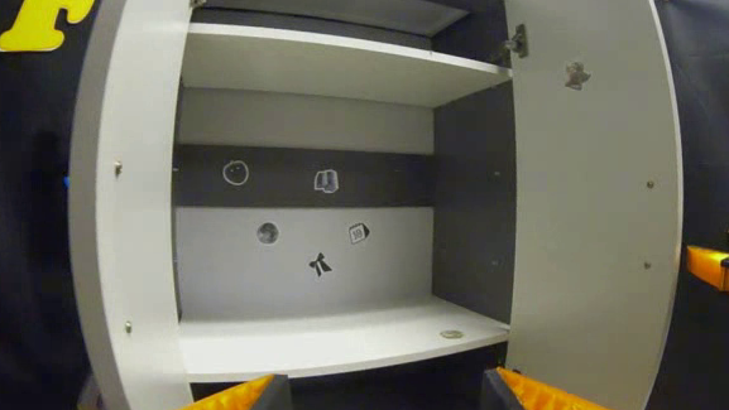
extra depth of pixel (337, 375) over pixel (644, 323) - 15.9 inches
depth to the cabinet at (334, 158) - 29.1 inches
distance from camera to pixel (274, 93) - 27.5 inches
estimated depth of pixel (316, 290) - 28.9 inches
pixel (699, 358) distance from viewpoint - 31.3 inches
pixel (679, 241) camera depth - 12.6 inches
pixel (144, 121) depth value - 9.3 inches
